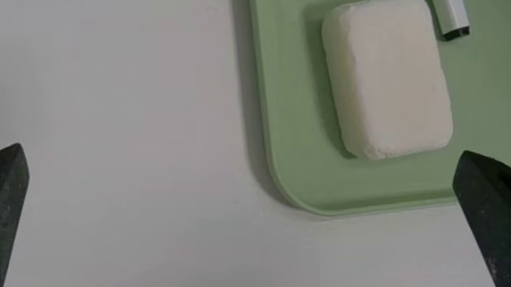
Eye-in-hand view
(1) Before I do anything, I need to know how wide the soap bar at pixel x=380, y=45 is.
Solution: about 61 millimetres
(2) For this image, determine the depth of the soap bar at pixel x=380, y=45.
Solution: about 306 millimetres
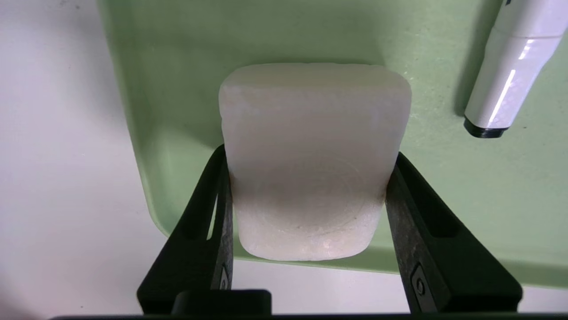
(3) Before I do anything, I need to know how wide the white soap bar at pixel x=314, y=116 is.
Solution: about 62 millimetres
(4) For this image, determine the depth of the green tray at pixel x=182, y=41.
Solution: about 100 millimetres
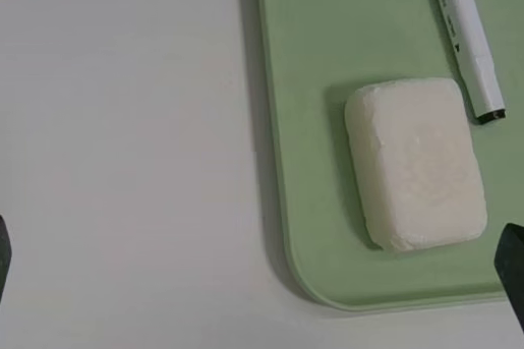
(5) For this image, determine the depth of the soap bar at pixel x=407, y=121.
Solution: about 326 millimetres
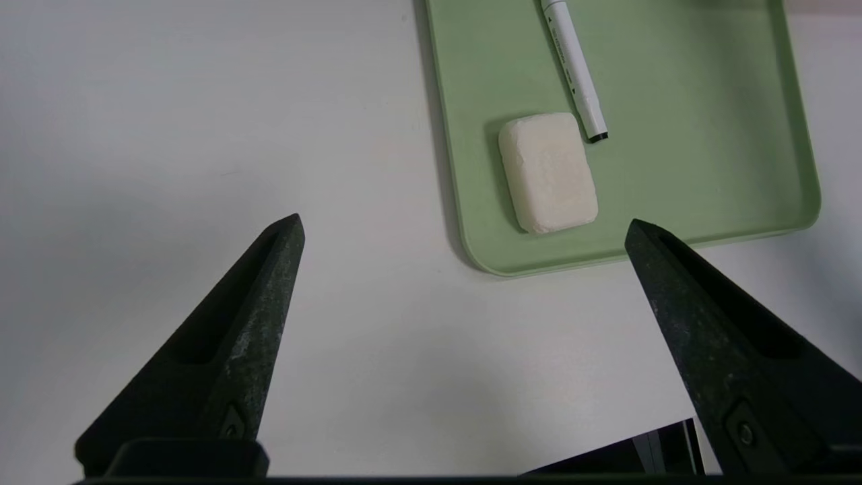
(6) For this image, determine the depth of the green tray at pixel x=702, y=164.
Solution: about 392 millimetres
